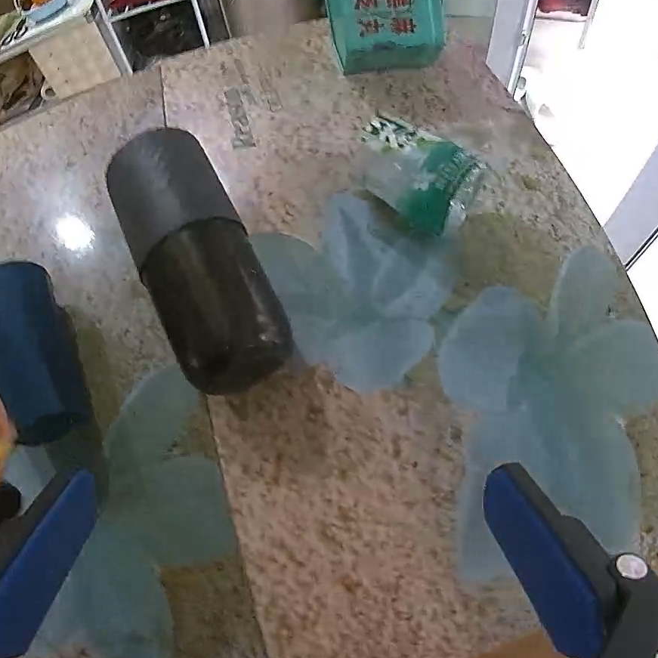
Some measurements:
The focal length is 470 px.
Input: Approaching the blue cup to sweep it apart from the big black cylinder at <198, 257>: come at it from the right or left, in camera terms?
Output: right
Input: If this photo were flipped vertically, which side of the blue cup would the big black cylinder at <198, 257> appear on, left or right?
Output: right
